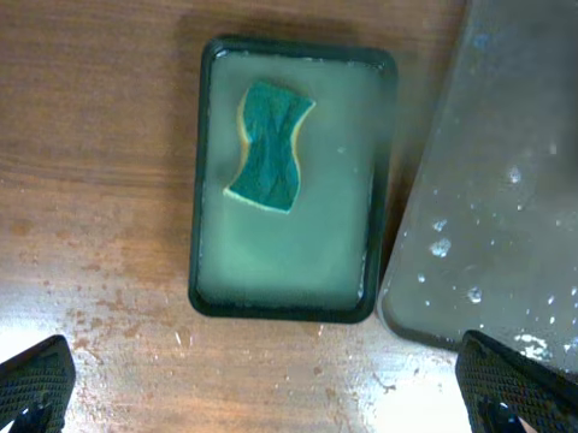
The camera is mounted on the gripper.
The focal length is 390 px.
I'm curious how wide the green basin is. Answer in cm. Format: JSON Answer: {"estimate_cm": 20.0}
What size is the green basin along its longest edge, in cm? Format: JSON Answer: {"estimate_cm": 28.6}
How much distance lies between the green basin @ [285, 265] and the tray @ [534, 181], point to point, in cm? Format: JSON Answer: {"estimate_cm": 29.0}
